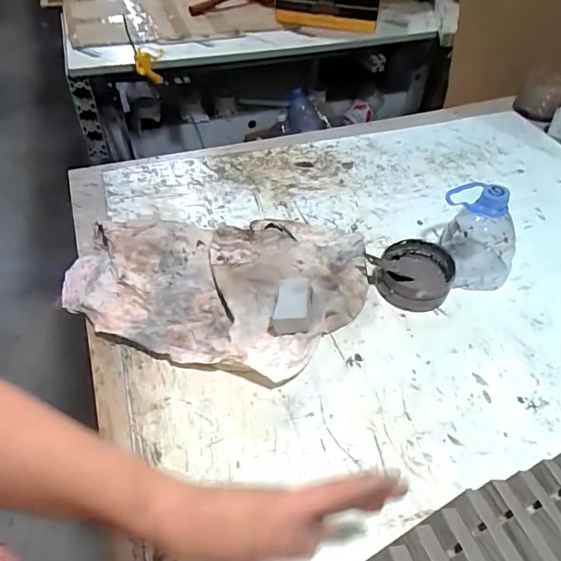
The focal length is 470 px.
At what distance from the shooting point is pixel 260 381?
0.529m

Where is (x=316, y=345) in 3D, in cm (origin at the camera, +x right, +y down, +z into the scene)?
(4.2, 7.6, 54.8)

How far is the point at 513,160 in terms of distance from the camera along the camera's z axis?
85.4cm

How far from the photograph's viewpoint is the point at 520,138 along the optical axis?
2.970 ft

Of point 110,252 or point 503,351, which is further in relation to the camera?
point 110,252

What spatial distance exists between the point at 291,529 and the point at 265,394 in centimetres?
23.1

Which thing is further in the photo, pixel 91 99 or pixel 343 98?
pixel 343 98

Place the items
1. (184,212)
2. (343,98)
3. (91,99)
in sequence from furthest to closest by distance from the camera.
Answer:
(343,98) → (91,99) → (184,212)

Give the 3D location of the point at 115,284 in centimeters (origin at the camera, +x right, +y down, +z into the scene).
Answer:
(-20.8, 0.4, 59.8)

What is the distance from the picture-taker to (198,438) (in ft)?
1.548

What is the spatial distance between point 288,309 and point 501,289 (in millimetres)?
298

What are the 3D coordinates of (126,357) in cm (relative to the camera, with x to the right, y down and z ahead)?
(-17.7, 8.8, 54.4)

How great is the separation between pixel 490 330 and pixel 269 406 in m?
0.289

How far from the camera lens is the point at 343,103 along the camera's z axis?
76.04 inches

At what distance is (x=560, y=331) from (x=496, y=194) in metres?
0.187

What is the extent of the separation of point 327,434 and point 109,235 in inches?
15.20

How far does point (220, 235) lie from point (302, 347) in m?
0.199

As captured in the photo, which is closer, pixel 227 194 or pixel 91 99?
pixel 227 194

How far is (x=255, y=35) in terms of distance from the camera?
1461 mm

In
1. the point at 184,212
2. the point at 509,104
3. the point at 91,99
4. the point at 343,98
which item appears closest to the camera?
the point at 184,212

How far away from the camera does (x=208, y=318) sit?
567 millimetres

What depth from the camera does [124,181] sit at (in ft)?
2.659

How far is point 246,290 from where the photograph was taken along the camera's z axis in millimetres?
602
